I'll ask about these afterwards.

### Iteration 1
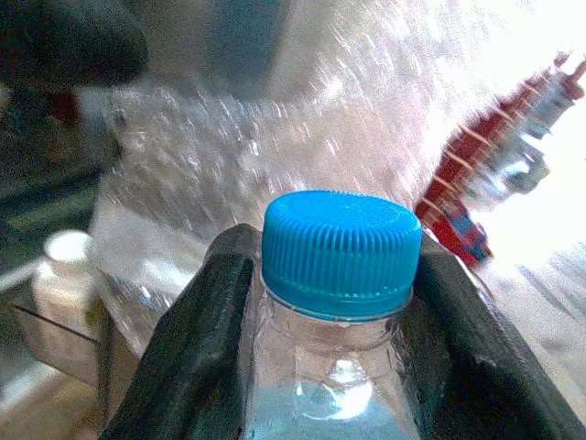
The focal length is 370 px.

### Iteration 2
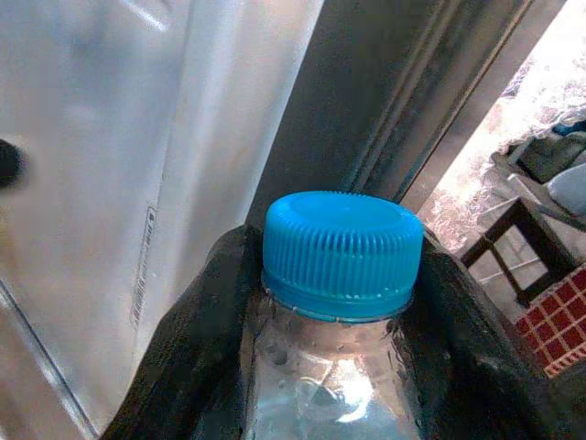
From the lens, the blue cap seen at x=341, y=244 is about 2.5 inches away.
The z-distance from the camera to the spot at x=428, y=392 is 2.8 inches.
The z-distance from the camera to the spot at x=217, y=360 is 2.4 inches.
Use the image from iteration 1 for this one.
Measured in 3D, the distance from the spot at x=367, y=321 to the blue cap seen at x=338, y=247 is 0.6 inches.
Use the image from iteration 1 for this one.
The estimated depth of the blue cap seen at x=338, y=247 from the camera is 2.4 inches.
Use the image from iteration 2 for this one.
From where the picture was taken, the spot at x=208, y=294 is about 2.7 inches away.
